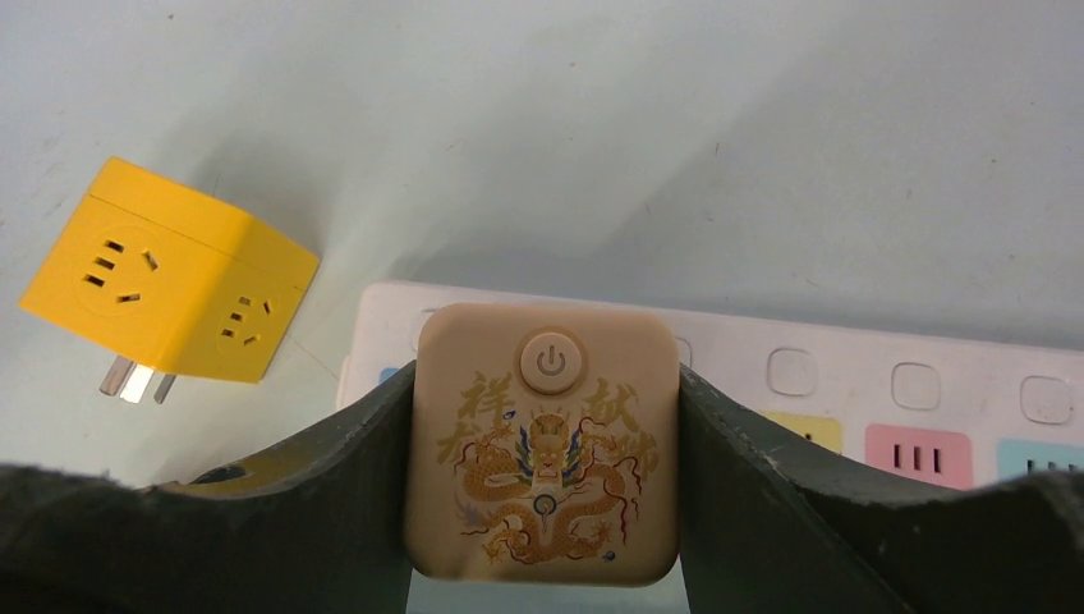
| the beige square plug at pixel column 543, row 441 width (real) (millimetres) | 54 |
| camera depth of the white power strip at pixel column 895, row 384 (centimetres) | 18.6 |
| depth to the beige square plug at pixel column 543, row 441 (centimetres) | 11.0 |
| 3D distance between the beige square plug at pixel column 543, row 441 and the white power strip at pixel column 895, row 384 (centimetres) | 14.2 |
